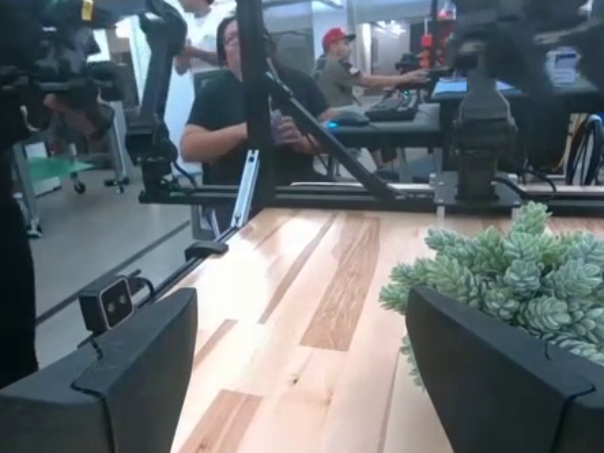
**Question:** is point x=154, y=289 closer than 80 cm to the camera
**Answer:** yes

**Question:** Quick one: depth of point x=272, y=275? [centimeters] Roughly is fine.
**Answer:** I'd estimate 56 cm.

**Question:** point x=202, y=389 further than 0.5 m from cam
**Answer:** no

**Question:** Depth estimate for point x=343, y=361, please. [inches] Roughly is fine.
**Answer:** Somewhere near 16 in.

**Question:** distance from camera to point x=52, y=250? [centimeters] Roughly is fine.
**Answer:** Roughly 293 cm from the viewpoint.

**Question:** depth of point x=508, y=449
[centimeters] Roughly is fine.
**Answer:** Its depth is about 7 cm.

